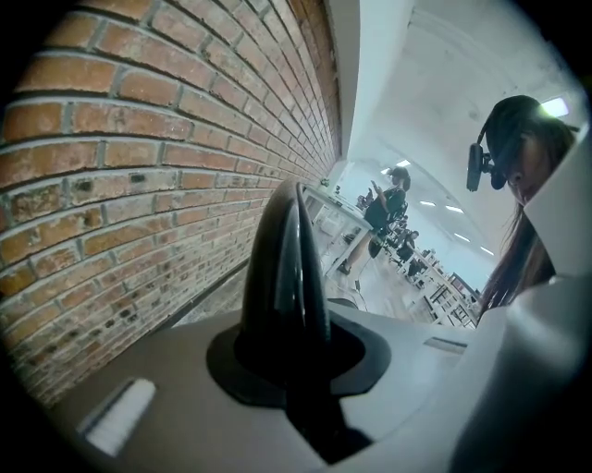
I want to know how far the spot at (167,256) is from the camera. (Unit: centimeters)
Approx. 35.3 cm.
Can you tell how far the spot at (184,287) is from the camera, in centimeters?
Approx. 51.0 cm.
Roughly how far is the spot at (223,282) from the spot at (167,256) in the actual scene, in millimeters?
Approx. 583 mm.
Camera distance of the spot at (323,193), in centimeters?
Approx. 134.9 cm.
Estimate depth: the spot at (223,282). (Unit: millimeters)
Approx. 870 mm.
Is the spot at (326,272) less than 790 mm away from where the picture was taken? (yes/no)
No.
